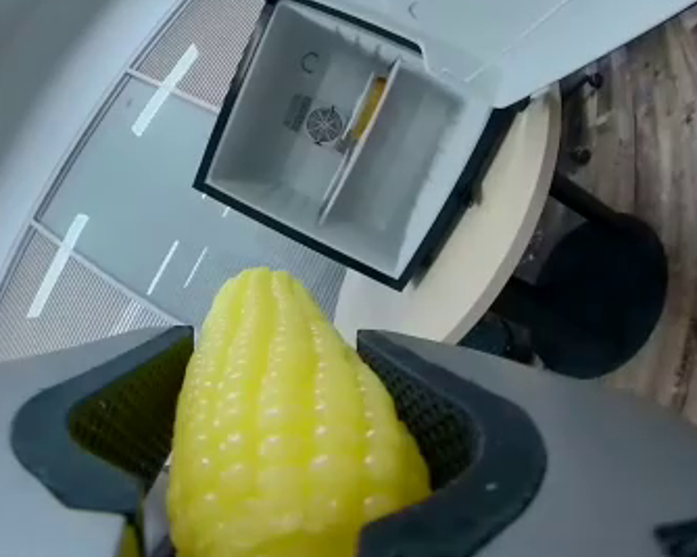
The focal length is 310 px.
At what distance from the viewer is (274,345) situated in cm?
9.8

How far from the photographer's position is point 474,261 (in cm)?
48.5

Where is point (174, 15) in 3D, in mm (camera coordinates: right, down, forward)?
(-1061, -1632, 1314)

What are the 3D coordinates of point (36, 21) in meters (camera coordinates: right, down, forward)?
(-2.174, -1.683, 1.010)

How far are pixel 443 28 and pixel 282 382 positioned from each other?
447 mm

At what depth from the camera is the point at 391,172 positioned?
2.337ft

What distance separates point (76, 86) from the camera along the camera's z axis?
120.6 centimetres

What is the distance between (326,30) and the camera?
450mm

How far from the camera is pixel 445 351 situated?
98 mm

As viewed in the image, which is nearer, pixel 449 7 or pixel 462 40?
pixel 449 7

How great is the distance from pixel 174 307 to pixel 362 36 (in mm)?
1481

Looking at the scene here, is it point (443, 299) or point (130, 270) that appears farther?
point (130, 270)

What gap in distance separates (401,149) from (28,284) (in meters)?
2.017

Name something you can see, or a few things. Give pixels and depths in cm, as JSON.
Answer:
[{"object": "corn", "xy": [274, 455], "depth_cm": 7.0}]

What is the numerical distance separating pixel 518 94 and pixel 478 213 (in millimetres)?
205

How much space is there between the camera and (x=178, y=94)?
1.382 meters

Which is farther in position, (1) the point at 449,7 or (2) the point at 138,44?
(2) the point at 138,44

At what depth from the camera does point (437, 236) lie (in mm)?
578
